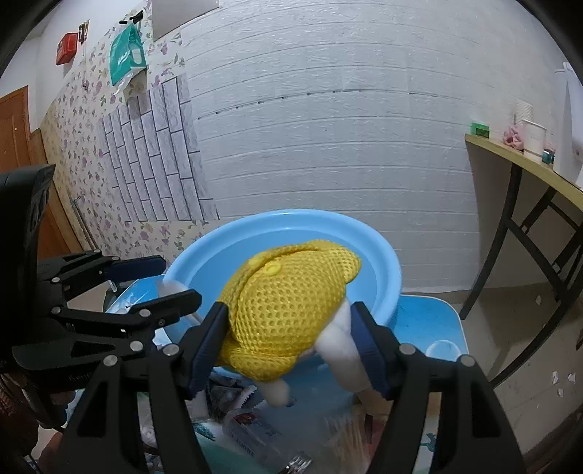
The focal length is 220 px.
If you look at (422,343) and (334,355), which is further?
(422,343)

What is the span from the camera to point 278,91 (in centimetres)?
54.0

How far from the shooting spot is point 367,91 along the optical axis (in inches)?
19.17

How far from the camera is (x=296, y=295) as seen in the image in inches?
3.91

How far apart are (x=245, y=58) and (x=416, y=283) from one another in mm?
1026

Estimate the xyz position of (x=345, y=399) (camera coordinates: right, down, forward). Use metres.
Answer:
(0.055, 0.150, 0.176)

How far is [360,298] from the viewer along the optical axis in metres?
0.249

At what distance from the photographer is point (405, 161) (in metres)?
0.574

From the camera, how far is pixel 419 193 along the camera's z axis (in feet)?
2.022

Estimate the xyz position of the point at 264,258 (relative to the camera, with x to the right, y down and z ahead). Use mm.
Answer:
(-13, 7, 114)

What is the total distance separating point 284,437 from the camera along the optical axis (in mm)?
147

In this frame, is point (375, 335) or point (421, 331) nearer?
point (375, 335)

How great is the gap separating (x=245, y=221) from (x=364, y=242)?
0.171 meters

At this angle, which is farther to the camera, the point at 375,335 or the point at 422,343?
the point at 422,343

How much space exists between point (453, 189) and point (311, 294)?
0.737 m

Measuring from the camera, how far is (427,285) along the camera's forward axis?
805 mm

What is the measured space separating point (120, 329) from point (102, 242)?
1.649 metres
